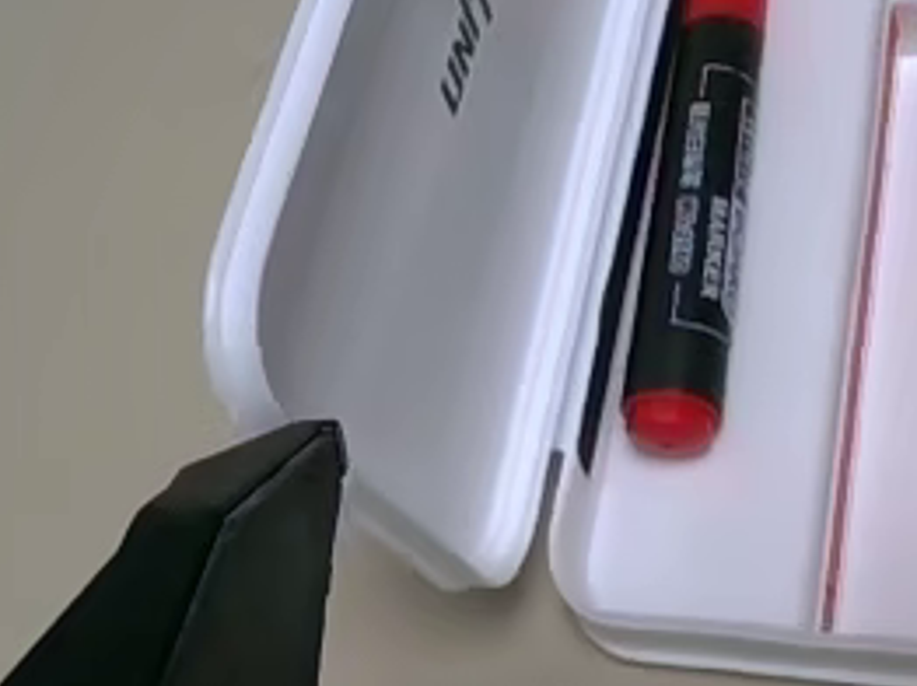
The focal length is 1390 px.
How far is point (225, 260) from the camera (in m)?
0.173
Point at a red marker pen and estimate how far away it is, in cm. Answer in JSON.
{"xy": [694, 236], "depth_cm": 25.9}
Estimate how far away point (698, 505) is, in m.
0.246
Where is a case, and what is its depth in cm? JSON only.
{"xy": [439, 194], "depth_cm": 22.5}
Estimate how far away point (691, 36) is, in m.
0.284
